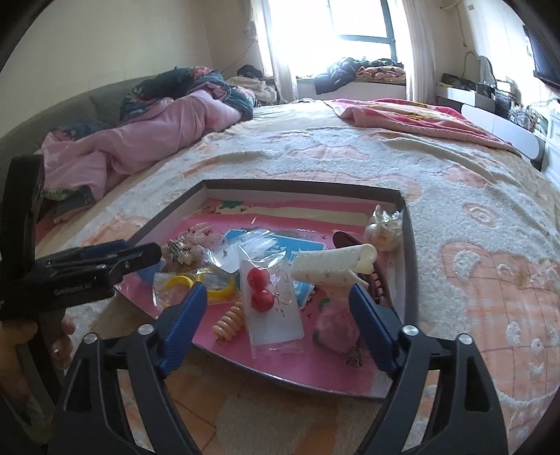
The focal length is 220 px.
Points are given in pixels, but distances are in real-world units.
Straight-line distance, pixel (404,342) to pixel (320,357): 8.6 centimetres.
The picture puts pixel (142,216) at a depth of 37.4 centimetres.
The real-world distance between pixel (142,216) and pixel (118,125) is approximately 59.1 centimetres.
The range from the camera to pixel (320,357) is 13.1 centimetres.
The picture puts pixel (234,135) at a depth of 74.8 centimetres.
